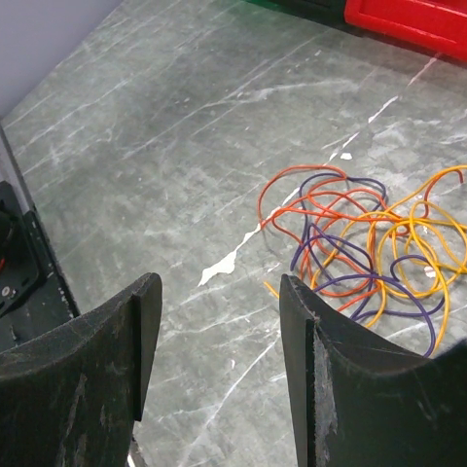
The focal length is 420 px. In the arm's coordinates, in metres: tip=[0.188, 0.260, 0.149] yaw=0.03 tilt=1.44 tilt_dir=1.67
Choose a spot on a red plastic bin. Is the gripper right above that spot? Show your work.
Red plastic bin: at (442, 24)
Where the gripper would land: (329, 372)
Gap right in the picture: about 0.117 m
Gap up in the picture: about 0.215 m
Picture right, in the arm's axes = (cos(yaw), sin(yaw)) = (cos(0.03), sin(0.03)) = (1.000, 0.030)
Picture up, in the arm's axes = (-sin(yaw), cos(yaw)) = (-0.030, 1.000)
Move = gap right * picture right + gap up * picture up = 0.117 * (1.000, 0.030) + 0.215 * (-0.030, 1.000) = (0.111, 0.219) m
Goal = tip + move = (0.188, 0.260) + (0.111, 0.219) = (0.299, 0.479) m
Length of the move = sqrt(0.111^2 + 0.219^2) = 0.246 m
Lined up (within 0.02 m)? 0.246 >= 0.02, so no
